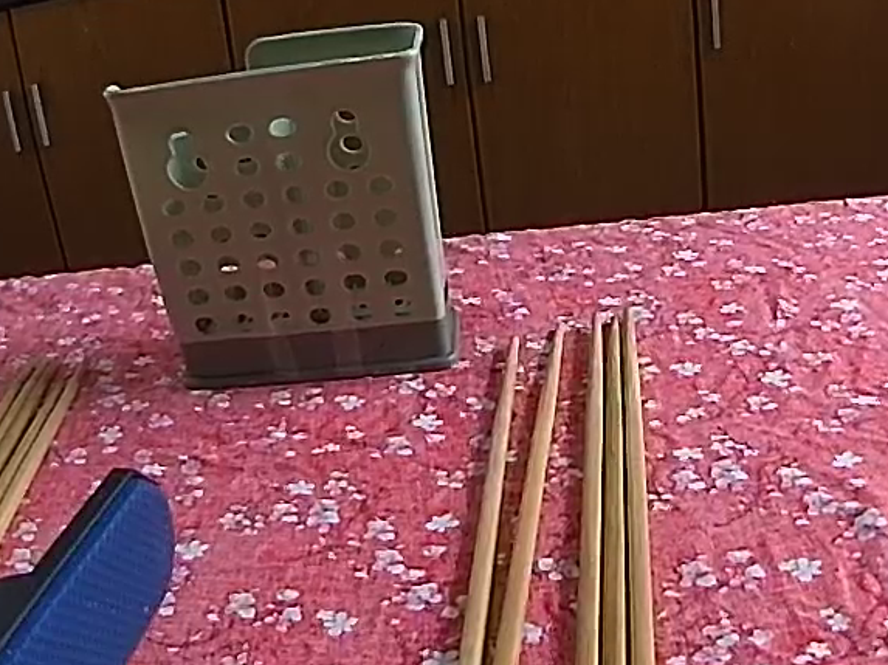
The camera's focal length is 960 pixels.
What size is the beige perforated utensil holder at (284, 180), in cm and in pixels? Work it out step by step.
Real size ≈ 16.0 cm
Opposite edges: (261, 39), (301, 381)
Apparent size = √((301 - 261)² + (381 - 39)²) = 344 px
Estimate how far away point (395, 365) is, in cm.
42.6
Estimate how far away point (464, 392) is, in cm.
40.9
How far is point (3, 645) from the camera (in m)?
0.073
